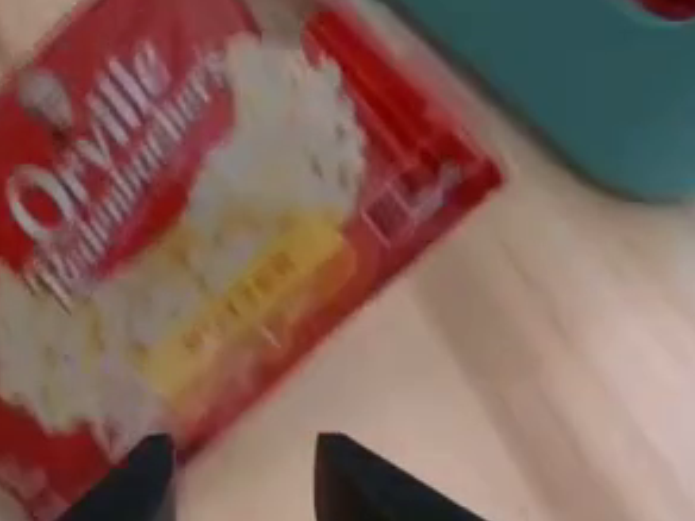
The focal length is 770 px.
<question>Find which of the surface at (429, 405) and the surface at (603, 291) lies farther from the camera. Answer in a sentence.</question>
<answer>Ranking the surface at (429, 405) and the surface at (603, 291) by depth, the farther comes out as the surface at (603, 291).</answer>
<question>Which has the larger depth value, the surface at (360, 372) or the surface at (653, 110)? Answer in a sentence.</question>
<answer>Of the two, the surface at (360, 372) and the surface at (653, 110), the farther is the surface at (653, 110).</answer>
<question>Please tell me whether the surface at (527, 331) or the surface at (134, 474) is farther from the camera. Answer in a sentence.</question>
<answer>In this photo, of the surface at (527, 331) and the surface at (134, 474), the more distant one is the surface at (527, 331).</answer>
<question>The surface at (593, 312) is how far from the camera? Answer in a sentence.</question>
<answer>The estimated depth of the surface at (593, 312) from the camera is 32.4 centimeters.</answer>
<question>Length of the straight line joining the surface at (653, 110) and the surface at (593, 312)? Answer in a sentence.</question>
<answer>The distance from the surface at (653, 110) to the surface at (593, 312) is 7.9 centimeters.</answer>
